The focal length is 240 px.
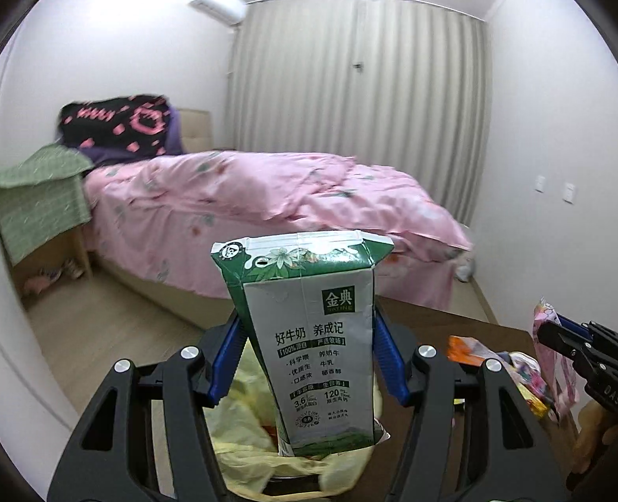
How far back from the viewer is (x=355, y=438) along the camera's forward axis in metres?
0.106

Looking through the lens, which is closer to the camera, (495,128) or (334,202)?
(334,202)

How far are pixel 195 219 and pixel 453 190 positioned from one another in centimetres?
218.0

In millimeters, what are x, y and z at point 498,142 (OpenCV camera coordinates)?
(1597, -899, 1408)

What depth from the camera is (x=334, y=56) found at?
5.917ft

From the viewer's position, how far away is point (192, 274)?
0.794 metres

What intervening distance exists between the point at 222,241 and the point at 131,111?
60.17 inches

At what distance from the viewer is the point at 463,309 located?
4.383 ft

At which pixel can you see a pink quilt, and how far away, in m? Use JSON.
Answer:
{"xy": [269, 197], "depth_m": 0.559}

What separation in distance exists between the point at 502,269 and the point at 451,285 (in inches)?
43.80

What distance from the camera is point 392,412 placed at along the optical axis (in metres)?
0.247

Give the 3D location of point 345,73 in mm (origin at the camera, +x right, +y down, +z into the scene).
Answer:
(356, -1715, 1855)

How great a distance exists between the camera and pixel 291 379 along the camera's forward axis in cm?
10.3

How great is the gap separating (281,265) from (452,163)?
237.9 cm

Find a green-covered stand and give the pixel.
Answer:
(37, 193)

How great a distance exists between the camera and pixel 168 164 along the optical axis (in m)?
0.705

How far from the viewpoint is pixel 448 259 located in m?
0.505

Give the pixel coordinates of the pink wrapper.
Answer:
[552,358]

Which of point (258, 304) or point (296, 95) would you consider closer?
point (258, 304)

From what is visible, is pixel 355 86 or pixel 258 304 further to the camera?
pixel 355 86

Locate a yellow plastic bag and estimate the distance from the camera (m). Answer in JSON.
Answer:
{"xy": [246, 432], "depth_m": 0.234}
